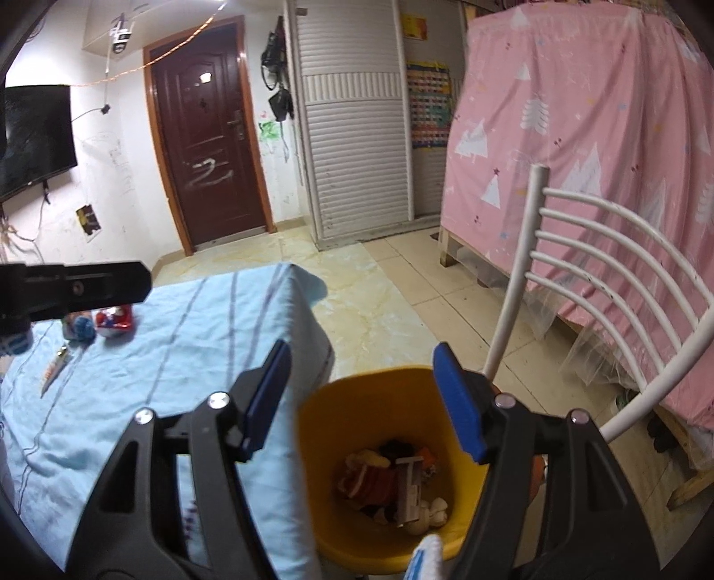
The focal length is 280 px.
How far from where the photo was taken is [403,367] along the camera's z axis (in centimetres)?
31.0

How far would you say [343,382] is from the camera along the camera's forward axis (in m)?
0.304

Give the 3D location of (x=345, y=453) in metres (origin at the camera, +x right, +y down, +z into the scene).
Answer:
(-0.025, 0.268, 0.369)

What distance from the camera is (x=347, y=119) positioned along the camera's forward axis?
1546mm

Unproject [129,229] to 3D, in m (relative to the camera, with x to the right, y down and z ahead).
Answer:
(-1.831, -0.409, 1.567)

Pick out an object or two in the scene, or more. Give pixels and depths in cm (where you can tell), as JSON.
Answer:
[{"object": "yellow bin", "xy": [313, 446], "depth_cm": 30.6}, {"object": "white slatted wardrobe", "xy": [353, 134], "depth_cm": 161.0}, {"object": "brown door", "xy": [205, 147], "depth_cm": 183.7}, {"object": "white metal chair", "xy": [580, 250]}]

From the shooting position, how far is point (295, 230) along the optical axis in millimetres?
2334

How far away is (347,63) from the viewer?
1335 mm

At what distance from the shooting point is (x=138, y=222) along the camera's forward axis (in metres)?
1.720

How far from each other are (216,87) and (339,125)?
120.5 cm

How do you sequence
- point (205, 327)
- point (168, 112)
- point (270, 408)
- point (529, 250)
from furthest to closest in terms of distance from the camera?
point (168, 112)
point (529, 250)
point (205, 327)
point (270, 408)

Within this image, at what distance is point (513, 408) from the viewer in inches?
2.69

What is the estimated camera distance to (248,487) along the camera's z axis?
0.364 ft

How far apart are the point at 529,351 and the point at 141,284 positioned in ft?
4.295

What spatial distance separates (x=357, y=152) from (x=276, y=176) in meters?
0.835

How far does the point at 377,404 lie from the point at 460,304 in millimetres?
1137

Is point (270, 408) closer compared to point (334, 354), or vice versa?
point (270, 408)

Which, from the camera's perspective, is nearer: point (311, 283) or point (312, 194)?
point (311, 283)
